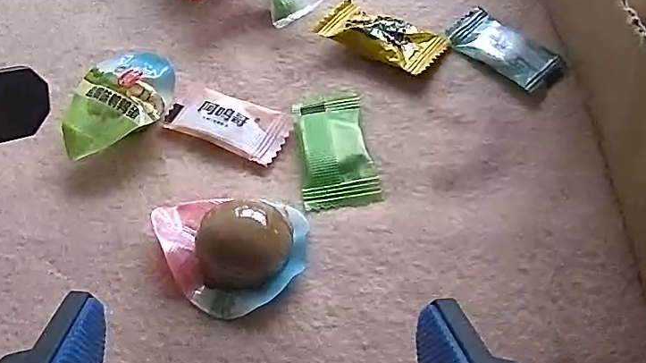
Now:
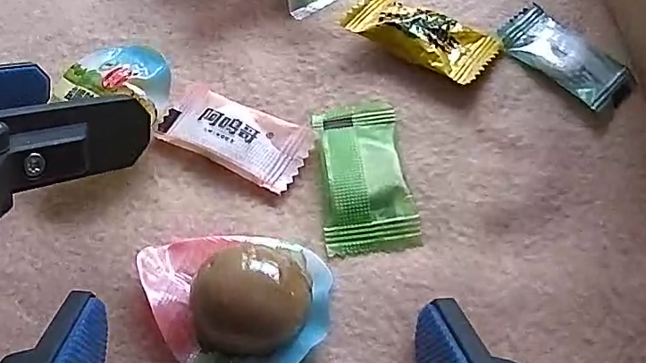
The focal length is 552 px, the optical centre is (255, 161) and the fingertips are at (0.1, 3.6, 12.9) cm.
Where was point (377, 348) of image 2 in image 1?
[346, 278]
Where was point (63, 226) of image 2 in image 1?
[86, 199]
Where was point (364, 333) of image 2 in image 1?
[336, 267]
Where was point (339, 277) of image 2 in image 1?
[315, 226]
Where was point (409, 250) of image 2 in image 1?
[372, 204]
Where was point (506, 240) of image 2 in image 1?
[451, 194]
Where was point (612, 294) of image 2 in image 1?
[544, 233]
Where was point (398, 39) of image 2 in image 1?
[361, 41]
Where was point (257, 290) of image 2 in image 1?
[248, 234]
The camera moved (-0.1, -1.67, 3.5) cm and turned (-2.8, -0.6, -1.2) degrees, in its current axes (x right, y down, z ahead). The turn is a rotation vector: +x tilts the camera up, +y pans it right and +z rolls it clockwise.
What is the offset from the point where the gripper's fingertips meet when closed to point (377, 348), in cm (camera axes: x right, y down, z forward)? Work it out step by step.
Match in image 1: (346, 278)
Lens distortion: large, but it has little effect on this depth
Without the rotation = (346, 278) rotated by (2.8, 0.6, 1.2) degrees = (349, 252)
Disparity in y = 252 - 348 = -96 px
Pixels from centre = 252 - 161 = 91 px
Depth = (focal length × move down - pixels from centre × move ahead) / disparity = (552 × (-1.67) - 91 × 3.5) / (-96) = (-921.84 - 318.5) / (-96) = -1240.34 / (-96) = 12.9 cm
Right of the camera ≈ 3.0 cm
Down from the camera ≈ 4.6 cm
Offset = (right, down, depth) - fingertips = (3.0, 4.6, 12.9) - (0.1, 3.6, 12.9) = (2.9, 1.0, 0.0) cm
If I closed now, would that point be between the fingertips? maybe
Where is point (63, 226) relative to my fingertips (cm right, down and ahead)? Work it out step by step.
Match in image 1: (86, 199)
Lens distortion: small
Without the rotation = (86, 199) rotated by (2.8, 0.6, 1.2) degrees = (92, 168)
Disparity in y = 168 - 226 = -58 px
Pixels from centre = 168 - 161 = 7 px
Depth = (focal length × move down - pixels from centre × move ahead) / disparity = (552 × (-1.67) - 7 × 3.5) / (-58) = (-921.84 - 24.5) / (-58) = -946.34 / (-58) = 16.3 cm
Right of the camera ≈ -5.9 cm
Down from the camera ≈ 2.0 cm
Offset = (right, down, depth) - fingertips = (-5.9, 2.0, 16.3) - (0.1, 3.6, 12.9) = (-6.0, -1.6, 3.4) cm
If I closed now, would that point be between the fingertips? no
